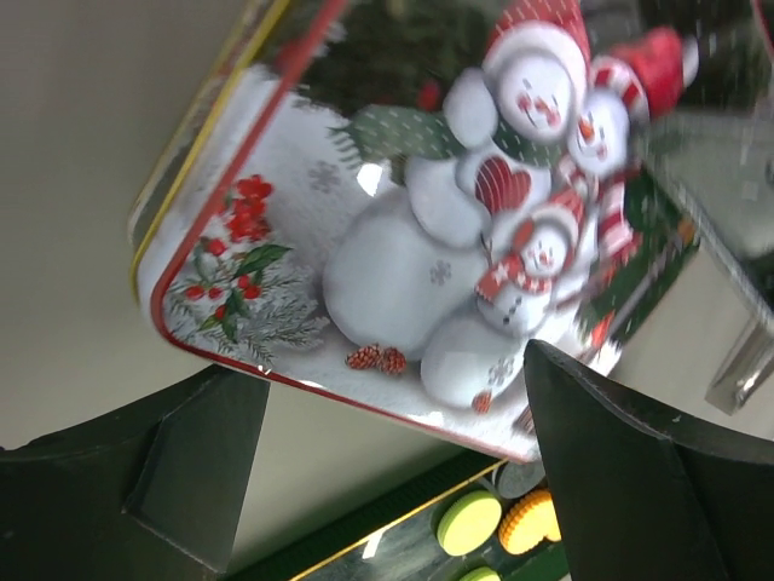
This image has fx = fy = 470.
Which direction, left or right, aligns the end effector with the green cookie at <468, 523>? That's right.
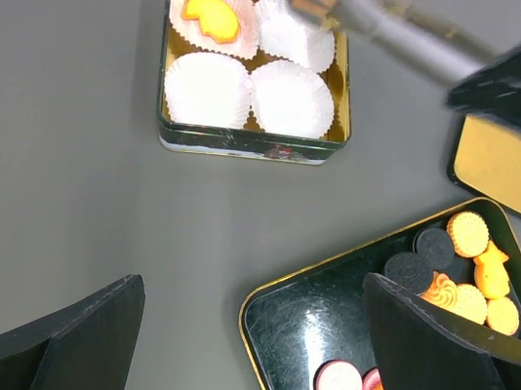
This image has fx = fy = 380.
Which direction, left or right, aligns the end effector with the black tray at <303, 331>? That's right.
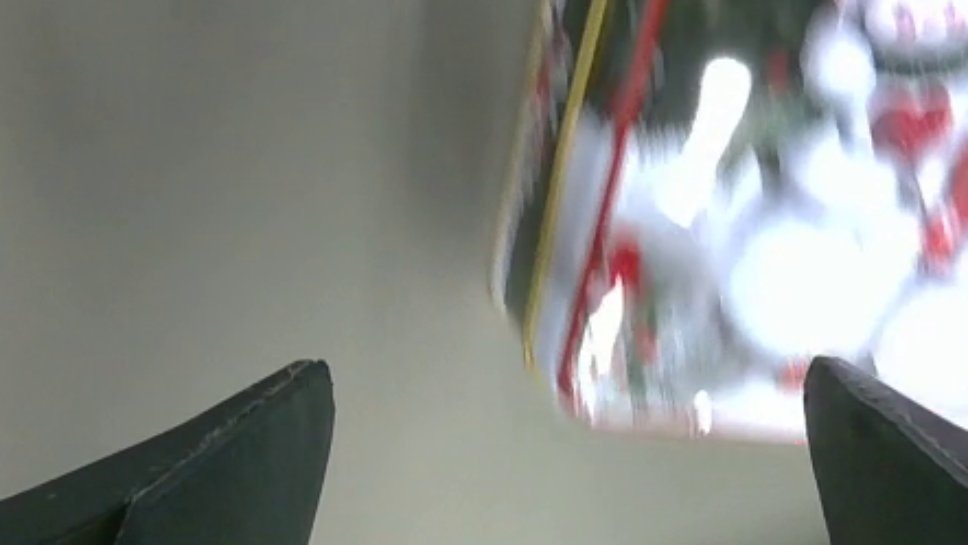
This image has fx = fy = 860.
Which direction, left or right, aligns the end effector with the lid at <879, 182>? That's right.
